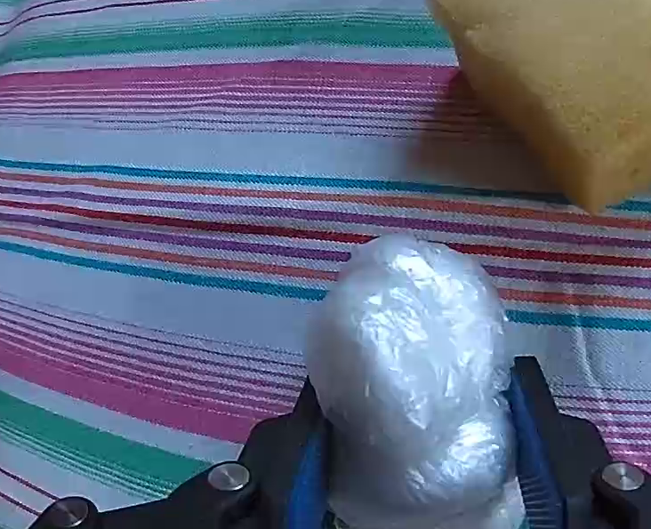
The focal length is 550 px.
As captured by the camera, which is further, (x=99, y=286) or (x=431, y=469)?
(x=99, y=286)

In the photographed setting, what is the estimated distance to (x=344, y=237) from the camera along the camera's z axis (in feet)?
0.455

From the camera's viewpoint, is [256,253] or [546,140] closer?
[546,140]

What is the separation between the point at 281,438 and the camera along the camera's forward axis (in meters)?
0.092

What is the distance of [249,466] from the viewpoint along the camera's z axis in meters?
0.086

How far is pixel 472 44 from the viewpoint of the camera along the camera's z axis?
10.8cm

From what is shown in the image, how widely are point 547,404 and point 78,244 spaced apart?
14.2 cm

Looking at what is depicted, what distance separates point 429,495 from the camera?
0.295ft

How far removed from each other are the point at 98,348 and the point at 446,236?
10.3 cm

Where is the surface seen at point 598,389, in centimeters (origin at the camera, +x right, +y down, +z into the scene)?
(6.1, 3.0, 11.1)

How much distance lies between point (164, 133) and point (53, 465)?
108mm

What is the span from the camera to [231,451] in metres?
0.131

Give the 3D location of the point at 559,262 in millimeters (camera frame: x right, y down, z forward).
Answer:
(55, 0, 121)

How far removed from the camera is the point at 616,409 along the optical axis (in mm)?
108

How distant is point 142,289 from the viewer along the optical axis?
15.1cm

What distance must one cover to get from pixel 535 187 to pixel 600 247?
2.2 cm

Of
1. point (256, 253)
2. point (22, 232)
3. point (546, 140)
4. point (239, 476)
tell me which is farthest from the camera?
point (22, 232)

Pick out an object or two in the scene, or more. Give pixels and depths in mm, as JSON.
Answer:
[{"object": "plastic-wrapped ball", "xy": [413, 390], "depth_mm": 90}]
